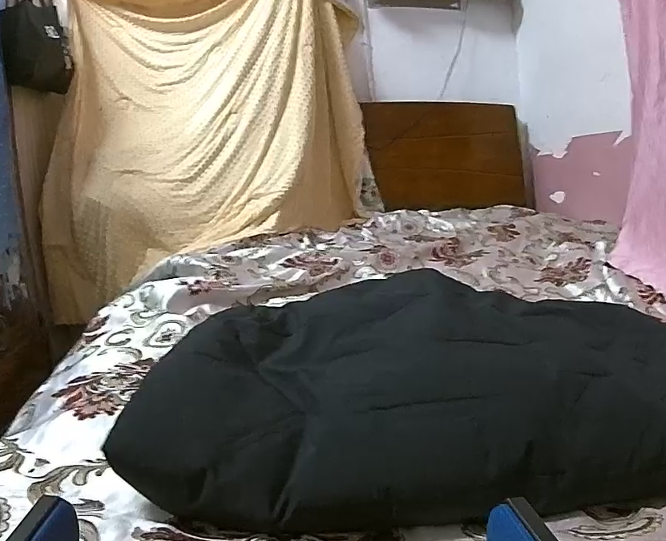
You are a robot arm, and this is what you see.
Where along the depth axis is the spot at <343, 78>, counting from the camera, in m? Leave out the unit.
1.951
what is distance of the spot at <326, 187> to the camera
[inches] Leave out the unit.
74.5
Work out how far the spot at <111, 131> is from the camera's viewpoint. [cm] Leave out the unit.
159.6
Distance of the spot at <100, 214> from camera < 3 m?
yes
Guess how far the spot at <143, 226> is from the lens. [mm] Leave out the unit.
1462
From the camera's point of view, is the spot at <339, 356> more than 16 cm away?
yes
